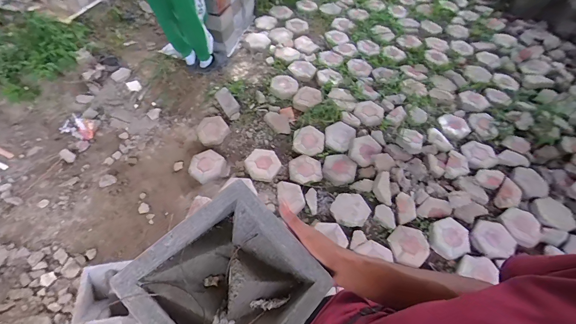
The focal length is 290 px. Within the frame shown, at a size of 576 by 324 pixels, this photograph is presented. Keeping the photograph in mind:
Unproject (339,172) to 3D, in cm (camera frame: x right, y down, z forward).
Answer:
(32.2, 6.8, 182.7)

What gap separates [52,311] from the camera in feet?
4.462

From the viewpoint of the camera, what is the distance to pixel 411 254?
5.159 feet

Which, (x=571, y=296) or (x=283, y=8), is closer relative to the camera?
(x=571, y=296)

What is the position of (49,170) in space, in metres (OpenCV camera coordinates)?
(-1.507, 0.056, 1.833)

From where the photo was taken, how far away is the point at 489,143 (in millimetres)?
2143

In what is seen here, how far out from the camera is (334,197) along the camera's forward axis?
175.7 centimetres

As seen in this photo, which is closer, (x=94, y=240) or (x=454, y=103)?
(x=94, y=240)

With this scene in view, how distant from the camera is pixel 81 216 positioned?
163.4cm

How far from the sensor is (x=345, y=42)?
8.003ft

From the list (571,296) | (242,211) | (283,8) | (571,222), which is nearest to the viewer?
(571,296)

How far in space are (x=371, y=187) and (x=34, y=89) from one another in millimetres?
2401

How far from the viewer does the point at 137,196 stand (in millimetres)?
1734

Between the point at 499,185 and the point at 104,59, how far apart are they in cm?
288.4

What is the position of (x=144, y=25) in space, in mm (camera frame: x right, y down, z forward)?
(-1205, -1154, 2440)

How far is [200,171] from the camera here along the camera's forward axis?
175.0cm

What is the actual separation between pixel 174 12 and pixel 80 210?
1260 millimetres

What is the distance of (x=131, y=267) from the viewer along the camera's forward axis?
0.345 meters

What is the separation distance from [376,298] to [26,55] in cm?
251.3

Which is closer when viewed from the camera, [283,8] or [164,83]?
[164,83]

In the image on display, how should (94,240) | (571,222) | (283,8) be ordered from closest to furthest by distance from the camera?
(94,240)
(571,222)
(283,8)

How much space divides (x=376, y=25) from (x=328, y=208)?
1835mm

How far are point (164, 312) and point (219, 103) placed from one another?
1.795 meters
